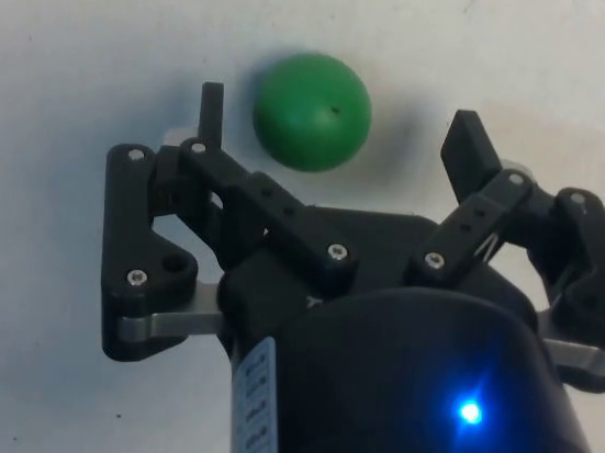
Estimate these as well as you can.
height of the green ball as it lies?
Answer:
0.040 m
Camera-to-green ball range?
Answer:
0.227 m
